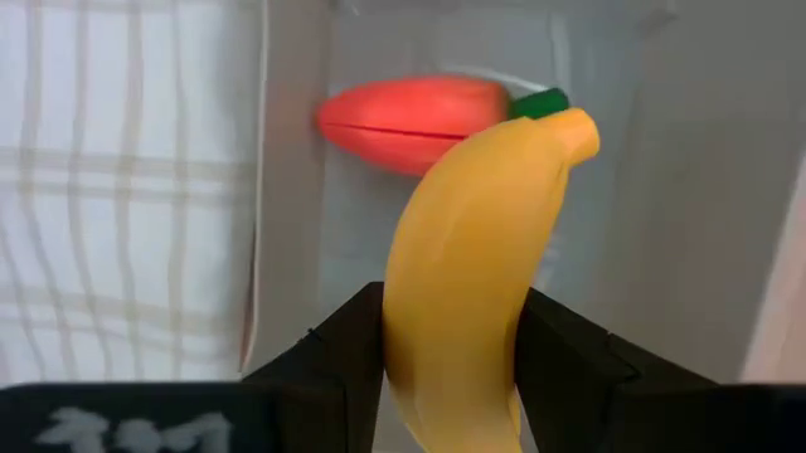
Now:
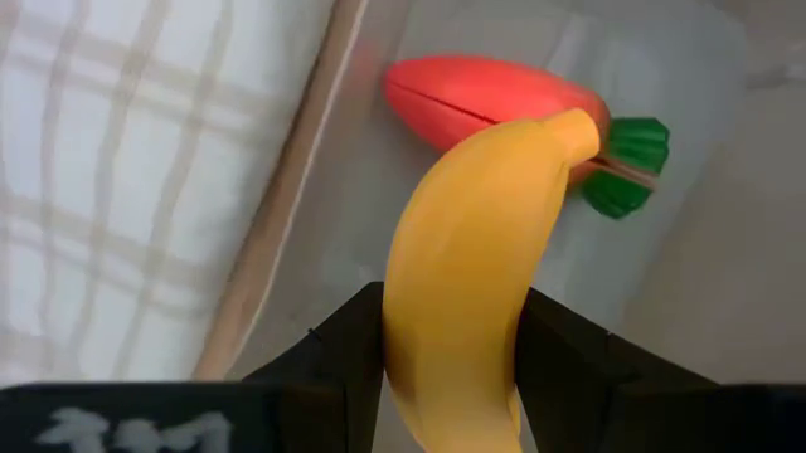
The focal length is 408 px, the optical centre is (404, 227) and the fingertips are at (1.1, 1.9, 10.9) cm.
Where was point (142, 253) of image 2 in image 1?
[165, 315]
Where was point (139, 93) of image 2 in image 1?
[134, 188]
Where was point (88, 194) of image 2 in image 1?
[117, 279]
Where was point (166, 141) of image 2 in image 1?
[163, 219]
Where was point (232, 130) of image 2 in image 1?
[210, 196]
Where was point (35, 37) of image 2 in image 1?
[51, 166]
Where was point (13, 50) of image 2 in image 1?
[37, 181]
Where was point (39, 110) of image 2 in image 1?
[66, 223]
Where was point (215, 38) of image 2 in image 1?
[179, 127]
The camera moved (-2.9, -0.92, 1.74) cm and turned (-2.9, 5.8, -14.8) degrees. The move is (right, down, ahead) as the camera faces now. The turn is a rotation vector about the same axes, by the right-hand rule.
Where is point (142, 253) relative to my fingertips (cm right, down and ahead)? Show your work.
In image 1: (165, 315)
Lens distortion: small
With the camera's turn undone = (165, 315) rotated by (2.9, -5.8, 14.8) degrees = (95, 226)
Parallax in x = 95 − 142 = -47 px
Pixels from centre = 95 − 404 = -309 px
Depth = (focal length × move right − pixels from centre × move ahead) ÷ parallax = (408 × (-2.9) − (-309) × 1.74) ÷ (-47) = (-1183.2 − (-537.66)) ÷ (-47) = -645.54 ÷ (-47) = 13.7 cm
Right of the camera = (x − centre x) × depth ÷ focal length = (142 − 404) × 13.7 ÷ 408 = -8.8 cm
Down from the camera = (y − centre y) × depth ÷ focal length = (253 − 227) × 13.7 ÷ 408 = 0.9 cm
Offset = (right, down, depth) − fingertips = (-8.8, 0.9, 13.7) − (1.1, 1.9, 10.9) = (-9.9, -1.0, 2.8) cm
Between the fingers? no
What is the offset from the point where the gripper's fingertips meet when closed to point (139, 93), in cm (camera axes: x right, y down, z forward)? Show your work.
In image 1: (134, 188)
Lens distortion: small
With the camera's turn undone = (134, 188) rotated by (2.9, -5.8, 14.8) degrees = (91, 84)
Parallax in x = 91 − 139 = -48 px
Pixels from centre = 91 − 404 = -313 px
Depth = (focal length × move right − pixels from centre × move ahead) ÷ parallax = (408 × (-2.9) − (-313) × 1.74) ÷ (-48) = (-1183.2 − (-544.62)) ÷ (-48) = -638.58 ÷ (-48) = 13.3 cm
Right of the camera = (x − centre x) × depth ÷ focal length = (139 − 404) × 13.3 ÷ 408 = -8.6 cm
Down from the camera = (y − centre y) × depth ÷ focal length = (93 − 227) × 13.3 ÷ 408 = -4.4 cm
Offset = (right, down, depth) − fingertips = (-8.6, -4.4, 13.3) − (1.1, 1.9, 10.9) = (-9.7, -6.3, 2.4) cm
Between the fingers? no
